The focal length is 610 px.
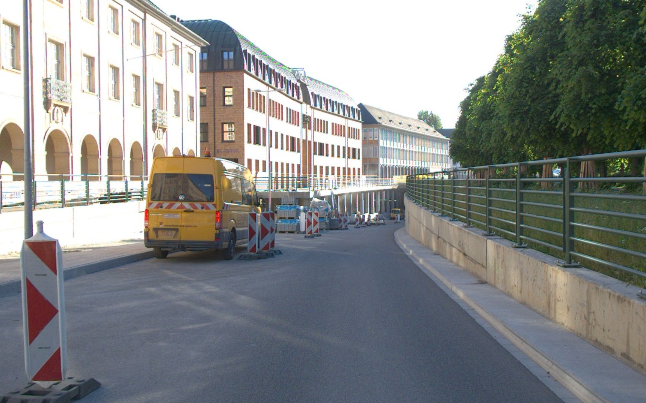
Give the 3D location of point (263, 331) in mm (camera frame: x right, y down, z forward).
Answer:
(-692, 1433, 7053)

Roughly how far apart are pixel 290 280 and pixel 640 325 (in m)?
7.22

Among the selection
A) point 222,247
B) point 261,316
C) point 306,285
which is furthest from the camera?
point 222,247

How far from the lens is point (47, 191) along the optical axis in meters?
30.8

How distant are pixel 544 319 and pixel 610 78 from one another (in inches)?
616

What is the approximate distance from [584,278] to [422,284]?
490 centimetres

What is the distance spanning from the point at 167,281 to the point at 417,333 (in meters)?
5.77

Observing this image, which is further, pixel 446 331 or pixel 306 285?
pixel 306 285

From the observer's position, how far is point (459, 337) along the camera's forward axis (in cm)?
684

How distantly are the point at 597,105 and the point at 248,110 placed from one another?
5160 centimetres

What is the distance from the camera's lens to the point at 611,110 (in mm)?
19782

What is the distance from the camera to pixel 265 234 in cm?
1709

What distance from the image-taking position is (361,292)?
10032 mm

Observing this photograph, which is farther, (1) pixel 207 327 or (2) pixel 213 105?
(2) pixel 213 105

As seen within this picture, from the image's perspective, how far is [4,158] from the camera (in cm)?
3260

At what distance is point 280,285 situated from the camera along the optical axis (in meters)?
11.0

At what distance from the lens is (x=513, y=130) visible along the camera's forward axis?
1075 inches

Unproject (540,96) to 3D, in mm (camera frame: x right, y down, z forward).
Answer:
(9627, -4456, 26561)

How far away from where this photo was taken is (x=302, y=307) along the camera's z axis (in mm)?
8678

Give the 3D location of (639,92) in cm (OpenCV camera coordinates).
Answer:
(817, -270, 1543)

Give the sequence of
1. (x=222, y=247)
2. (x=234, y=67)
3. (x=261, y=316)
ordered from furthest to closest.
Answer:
(x=234, y=67), (x=222, y=247), (x=261, y=316)

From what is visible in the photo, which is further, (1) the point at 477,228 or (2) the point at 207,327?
(1) the point at 477,228

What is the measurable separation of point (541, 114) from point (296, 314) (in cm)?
2072
